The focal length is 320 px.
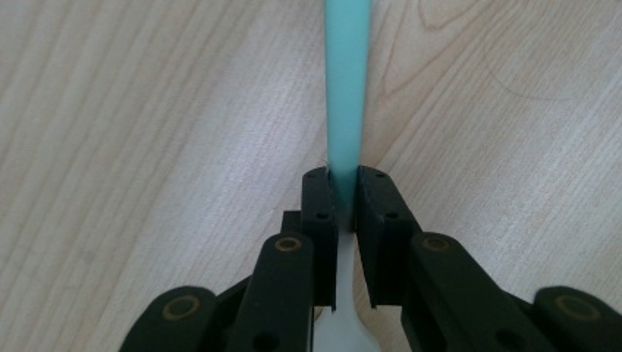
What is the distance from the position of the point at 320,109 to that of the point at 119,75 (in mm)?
78

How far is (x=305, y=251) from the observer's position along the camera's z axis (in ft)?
0.226

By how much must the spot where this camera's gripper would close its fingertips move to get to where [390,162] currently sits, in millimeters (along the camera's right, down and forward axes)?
(20, -12, 6)

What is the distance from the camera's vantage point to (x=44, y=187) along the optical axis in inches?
5.01

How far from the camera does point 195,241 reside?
4.93 inches

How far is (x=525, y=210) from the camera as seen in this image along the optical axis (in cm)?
11.6

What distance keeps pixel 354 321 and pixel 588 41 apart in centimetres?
12.8

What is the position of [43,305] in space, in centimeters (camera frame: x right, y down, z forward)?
(-11.1, 5.5, 13.2)

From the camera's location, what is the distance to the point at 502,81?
0.371 ft

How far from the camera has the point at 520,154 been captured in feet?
0.377

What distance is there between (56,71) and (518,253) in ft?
0.624

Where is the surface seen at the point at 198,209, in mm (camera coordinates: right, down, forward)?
(-43, 13, 124)

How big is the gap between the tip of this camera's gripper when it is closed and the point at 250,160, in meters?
0.037

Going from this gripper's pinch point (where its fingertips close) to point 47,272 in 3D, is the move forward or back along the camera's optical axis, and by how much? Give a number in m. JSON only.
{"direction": "forward", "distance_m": 0.018}

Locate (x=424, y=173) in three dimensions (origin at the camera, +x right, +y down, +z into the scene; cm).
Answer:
(4.3, -0.1, 11.8)

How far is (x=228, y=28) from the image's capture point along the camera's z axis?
11.7 cm

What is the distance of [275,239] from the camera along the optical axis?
0.073 metres

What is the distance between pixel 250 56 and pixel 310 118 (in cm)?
3.2

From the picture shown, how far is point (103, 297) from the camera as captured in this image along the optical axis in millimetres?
130

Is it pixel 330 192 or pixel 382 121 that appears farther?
pixel 382 121

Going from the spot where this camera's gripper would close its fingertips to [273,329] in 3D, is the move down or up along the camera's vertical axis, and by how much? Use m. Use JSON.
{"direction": "down", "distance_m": 0.017}

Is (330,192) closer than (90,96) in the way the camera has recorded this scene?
Yes

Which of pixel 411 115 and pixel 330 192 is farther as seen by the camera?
pixel 411 115

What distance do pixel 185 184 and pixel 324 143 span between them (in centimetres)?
5.6

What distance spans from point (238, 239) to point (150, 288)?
4.2cm
